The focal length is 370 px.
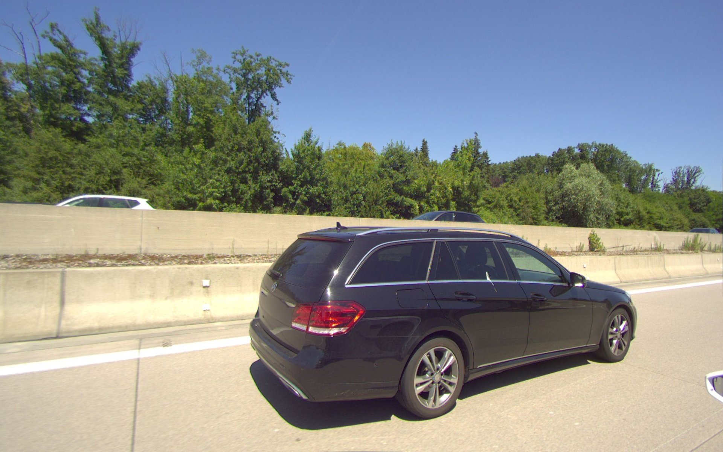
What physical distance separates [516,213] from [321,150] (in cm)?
2822

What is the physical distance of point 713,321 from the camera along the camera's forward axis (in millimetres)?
6451

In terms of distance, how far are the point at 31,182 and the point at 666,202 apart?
316 ft

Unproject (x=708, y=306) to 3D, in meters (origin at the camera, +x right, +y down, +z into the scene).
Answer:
(7.31, 1.58, 7.88)

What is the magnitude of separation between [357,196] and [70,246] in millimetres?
28268

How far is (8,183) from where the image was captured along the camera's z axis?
83.4 feet

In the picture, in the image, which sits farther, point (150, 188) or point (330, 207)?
point (330, 207)

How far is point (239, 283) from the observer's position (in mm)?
3139

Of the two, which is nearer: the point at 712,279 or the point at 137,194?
the point at 712,279

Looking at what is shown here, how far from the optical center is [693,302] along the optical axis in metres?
8.29

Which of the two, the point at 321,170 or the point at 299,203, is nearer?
the point at 299,203

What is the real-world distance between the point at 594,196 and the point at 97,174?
56.5 metres

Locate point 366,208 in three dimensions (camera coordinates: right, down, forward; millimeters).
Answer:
(226, -1843, 34544)

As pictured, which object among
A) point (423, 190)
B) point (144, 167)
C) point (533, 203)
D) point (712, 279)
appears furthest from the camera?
point (533, 203)

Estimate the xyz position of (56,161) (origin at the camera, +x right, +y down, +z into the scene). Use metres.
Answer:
(-19.42, -4.05, 23.41)

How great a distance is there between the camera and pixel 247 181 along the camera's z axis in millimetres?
30098

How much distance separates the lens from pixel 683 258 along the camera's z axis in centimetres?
1498

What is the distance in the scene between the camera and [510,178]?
57486 millimetres

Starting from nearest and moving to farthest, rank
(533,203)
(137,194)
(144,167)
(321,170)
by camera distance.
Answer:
(137,194)
(144,167)
(321,170)
(533,203)

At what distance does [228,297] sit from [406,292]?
133 cm

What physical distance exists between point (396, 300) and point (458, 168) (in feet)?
168

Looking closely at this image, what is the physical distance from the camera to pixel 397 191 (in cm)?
3790

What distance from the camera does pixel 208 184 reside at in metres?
27.3
